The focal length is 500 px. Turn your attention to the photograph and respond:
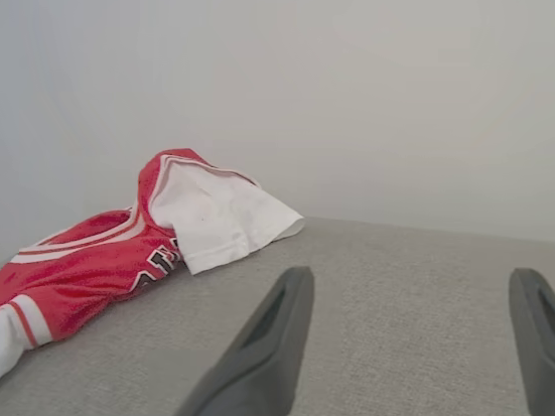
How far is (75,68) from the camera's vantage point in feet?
3.017

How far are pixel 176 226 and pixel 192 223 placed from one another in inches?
0.53

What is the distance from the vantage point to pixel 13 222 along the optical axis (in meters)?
1.157

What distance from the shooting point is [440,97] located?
0.588m

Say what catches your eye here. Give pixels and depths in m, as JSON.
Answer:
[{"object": "garment", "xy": [83, 267], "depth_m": 0.453}]

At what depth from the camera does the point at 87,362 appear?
39.6 centimetres

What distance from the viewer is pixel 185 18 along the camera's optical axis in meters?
0.746

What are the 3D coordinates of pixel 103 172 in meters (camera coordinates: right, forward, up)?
(-0.303, 1.003, 0.064)

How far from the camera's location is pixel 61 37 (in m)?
0.900

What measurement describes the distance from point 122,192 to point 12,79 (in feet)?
0.919

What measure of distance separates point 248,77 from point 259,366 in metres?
0.680

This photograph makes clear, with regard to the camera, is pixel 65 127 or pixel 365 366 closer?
pixel 365 366

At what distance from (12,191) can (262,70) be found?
0.668m

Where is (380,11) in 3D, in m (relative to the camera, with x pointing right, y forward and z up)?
(0.121, 0.585, 0.236)

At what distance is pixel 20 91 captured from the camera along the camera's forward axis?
1.020m

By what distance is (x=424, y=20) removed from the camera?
1.836 ft

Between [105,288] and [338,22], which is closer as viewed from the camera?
[105,288]

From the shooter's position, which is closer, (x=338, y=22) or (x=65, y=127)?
(x=338, y=22)
